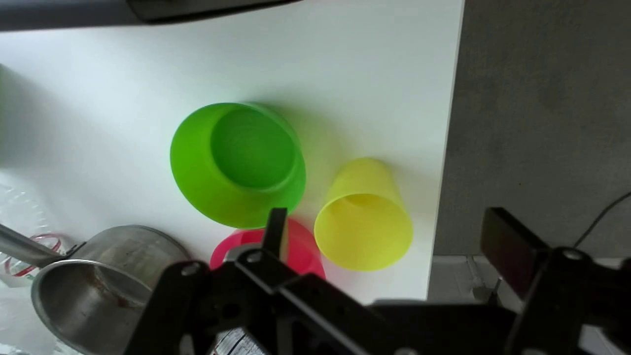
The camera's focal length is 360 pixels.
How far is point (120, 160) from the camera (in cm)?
37.4
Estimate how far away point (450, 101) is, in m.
0.307
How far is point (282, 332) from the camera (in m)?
0.098
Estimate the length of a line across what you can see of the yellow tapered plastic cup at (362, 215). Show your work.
Actual size ≈ 7.5 cm
Endpoints: (314, 235), (403, 200)
Size in pixels = √((403 − 314)² + (235 − 200)²) = 96 px
